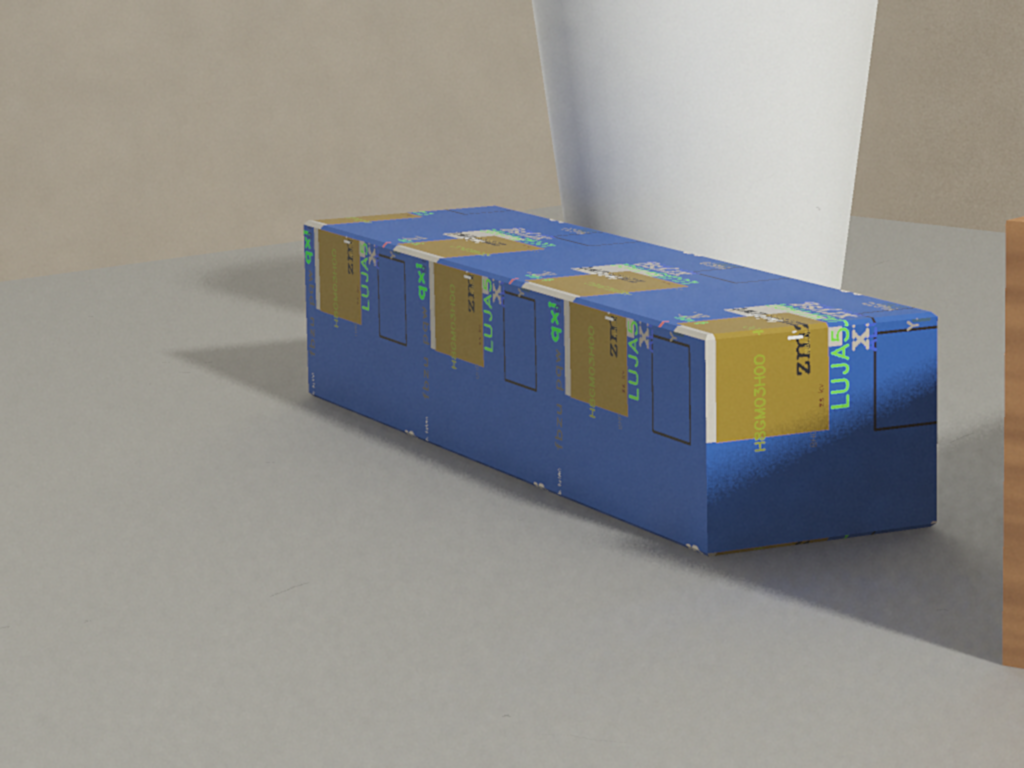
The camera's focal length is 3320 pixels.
**Which sits further from the lens, the box at 631,374 or the spot at 780,14?**
The spot at 780,14

**Given the spot at 557,22 and the spot at 406,746, return the one farther from the camera.**
The spot at 557,22

**Depth to the spot at 354,511, please.**
600 millimeters

**So which is further, the spot at 709,286 or the spot at 320,53?**
The spot at 320,53

**what's the real distance the spot at 557,22 to the box at 631,374**
143 millimeters

**What distance separates the spot at 836,302 from the camera?**
583 millimeters

**Tell me the distance between the spot at 406,746 and the spot at 320,53.**
2876 millimeters

**Compute the norm of the vector from the spot at 709,286 to the spot at 354,511.**
76 millimeters

